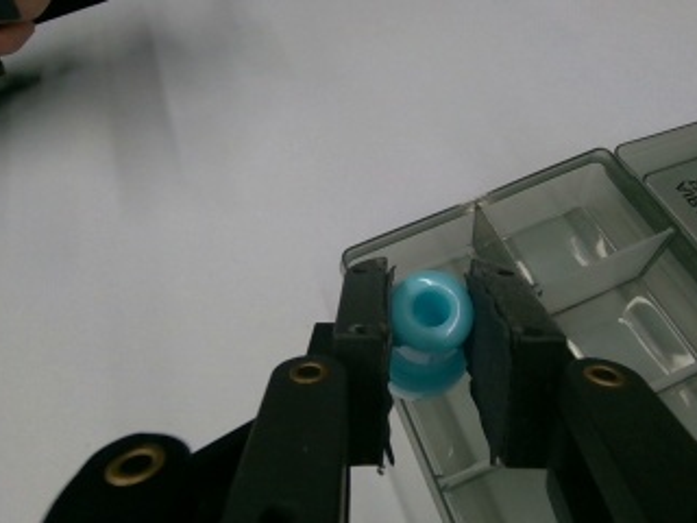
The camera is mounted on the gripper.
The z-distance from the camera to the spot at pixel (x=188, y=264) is 26.8 cm.
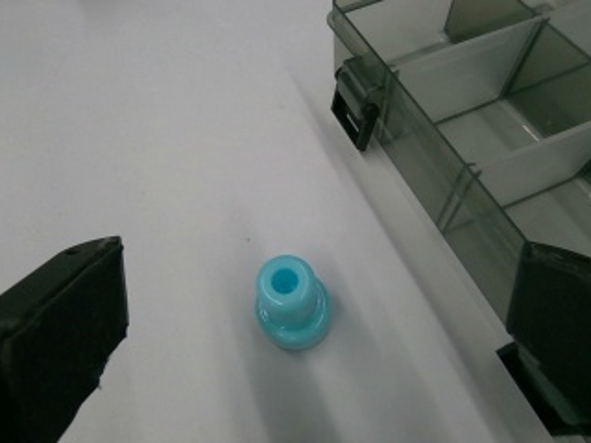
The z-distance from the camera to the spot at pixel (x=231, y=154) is 18.7 cm.
